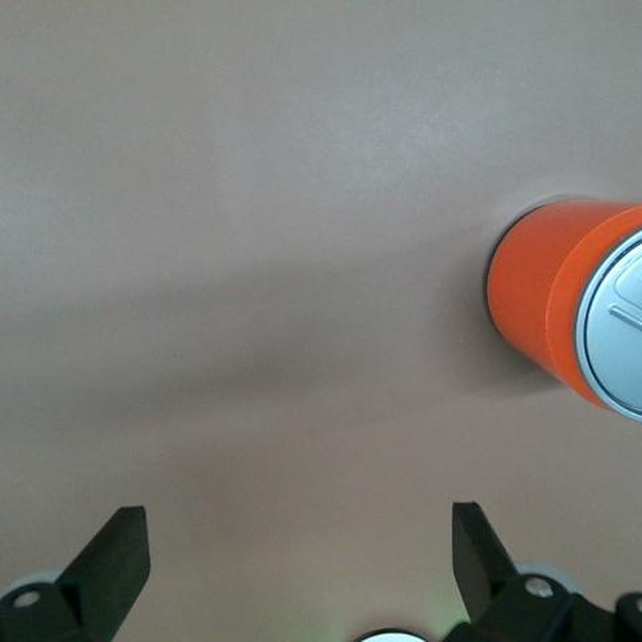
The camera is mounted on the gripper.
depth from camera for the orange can 38.7 cm
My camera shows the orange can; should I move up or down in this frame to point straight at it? up
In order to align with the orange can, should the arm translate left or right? right
